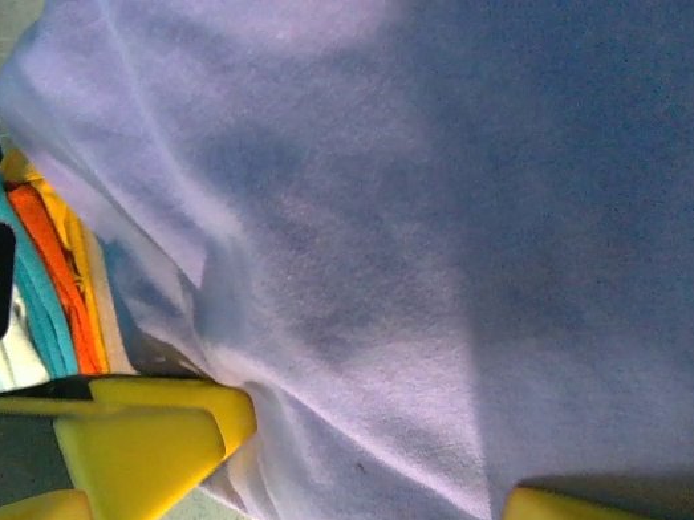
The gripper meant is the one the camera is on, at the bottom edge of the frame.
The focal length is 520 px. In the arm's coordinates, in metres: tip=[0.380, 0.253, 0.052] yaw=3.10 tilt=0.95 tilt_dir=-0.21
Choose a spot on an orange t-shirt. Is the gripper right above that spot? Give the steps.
Orange t-shirt: pixel (44, 252)
Spot straight below the gripper: (413, 460)
Offset right in the image ≈ -0.305 m
Offset up in the image ≈ 0.001 m
Image right, in the arm's axes = (cos(yaw), sin(yaw)) = (cos(3.10), sin(3.10)) = (-0.999, 0.042)
Image up, in the arm's axes = (-sin(yaw), cos(yaw)) = (-0.042, -0.999)
Move = offset right · image right + offset up · image up = -0.305 · (-0.999, 0.042) + 0.001 · (-0.042, -0.999) = (0.305, -0.014) m
New position = tip + move = (0.380, 0.253) + (0.305, -0.014) = (0.685, 0.239) m
Distance to move = √(0.305² + (-0.014)²) = 0.305 m
Lined up (within 0.02 m)? 0.305 ≥ 0.02, so no
